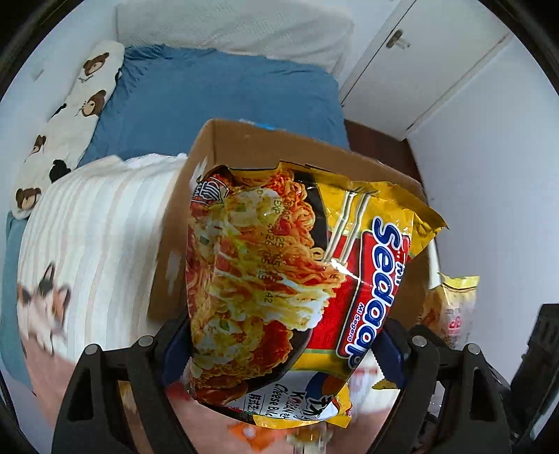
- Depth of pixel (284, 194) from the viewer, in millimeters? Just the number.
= 83
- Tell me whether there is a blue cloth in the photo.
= Yes, there is a blue cloth in the photo.
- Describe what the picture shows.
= A shiny red, yellow and black packet is in front of a black gripper, with an open brown box, blue and cream cloths and a white door behind it.
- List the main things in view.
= shiny packets, brown box, cloths, black gripper, door
